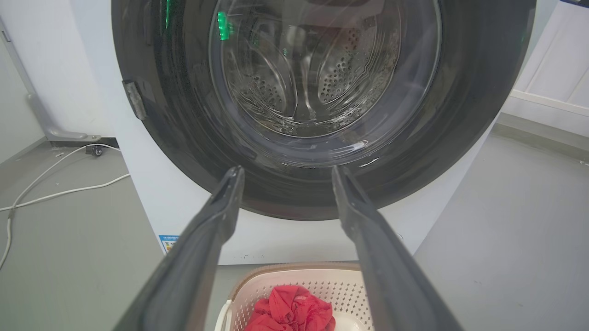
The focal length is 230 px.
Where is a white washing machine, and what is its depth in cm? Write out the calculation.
Location: (273, 53)
Opposite edges: (116, 132), (488, 132)
Apparent size = 488 - 116 = 372 px
Real size: about 54.6 cm
Depth = focal length * real size / apparent size = 230 * 54.6 / 372 = 33.8 cm
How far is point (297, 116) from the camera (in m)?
0.40
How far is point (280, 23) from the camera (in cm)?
31.2
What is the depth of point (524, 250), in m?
0.65
